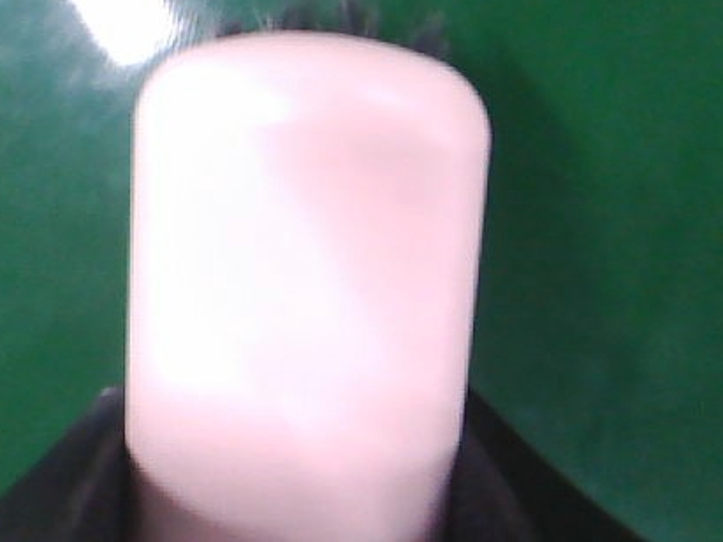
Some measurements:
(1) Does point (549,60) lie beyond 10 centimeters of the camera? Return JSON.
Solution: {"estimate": true}
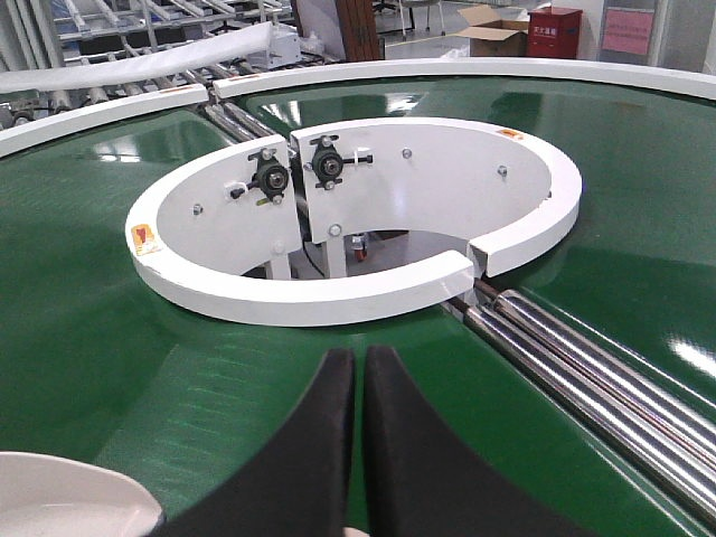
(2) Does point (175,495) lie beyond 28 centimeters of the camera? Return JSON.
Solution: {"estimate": true}
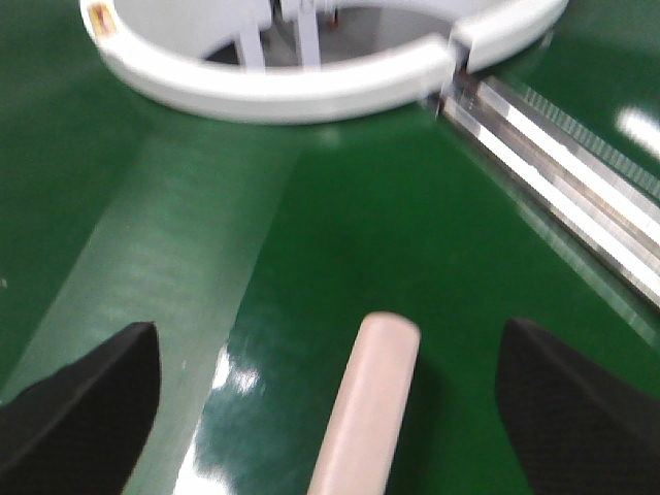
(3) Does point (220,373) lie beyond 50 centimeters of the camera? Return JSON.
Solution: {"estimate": false}
